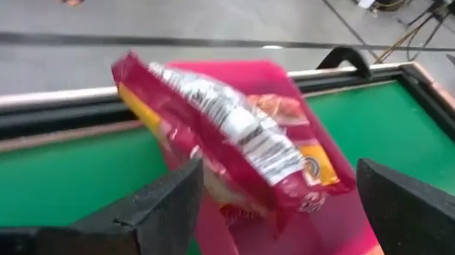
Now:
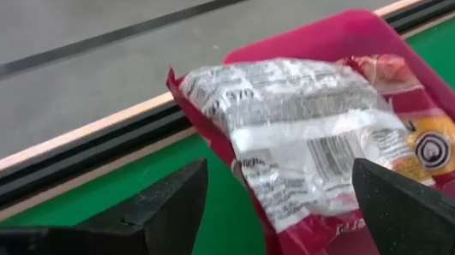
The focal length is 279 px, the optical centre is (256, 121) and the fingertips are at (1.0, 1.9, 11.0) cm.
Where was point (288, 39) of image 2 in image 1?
[217, 67]
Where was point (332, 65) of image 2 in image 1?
[247, 97]
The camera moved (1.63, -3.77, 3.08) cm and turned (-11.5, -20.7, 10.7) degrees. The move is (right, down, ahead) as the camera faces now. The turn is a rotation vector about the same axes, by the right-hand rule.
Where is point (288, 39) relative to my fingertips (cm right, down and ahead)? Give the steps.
In image 1: (217, 67)
Lens distortion: small
Without the rotation = (217, 67) rotated by (11.5, 20.7, -10.7) degrees = (304, 4)
Shift in y = 4 − 39 = -35 px
Pixels from centre = 4 − 121 = -117 px
Depth = (focal length × move down − pixels from centre × move ahead) ÷ shift = (279 × (-3.77) − (-117) × 3.08) ÷ (-35) = (-1051.83 − (-360.36)) ÷ (-35) = -691.47 ÷ (-35) = 19.8 cm
Right of the camera = (x − centre x) × depth ÷ focal length = (288 − 256) × 19.8 ÷ 279 = 2.3 cm
Down from the camera = (y − centre y) × depth ÷ focal length = (39 − 121) × 19.8 ÷ 279 = -5.8 cm
From the fingertips = (right, down, depth) − fingertips = (2.3, -5.8, 19.8) − (1.0, 1.9, 11.0) = (1.3, -7.7, 8.8) cm
Would closing now pinch that exact spot? no
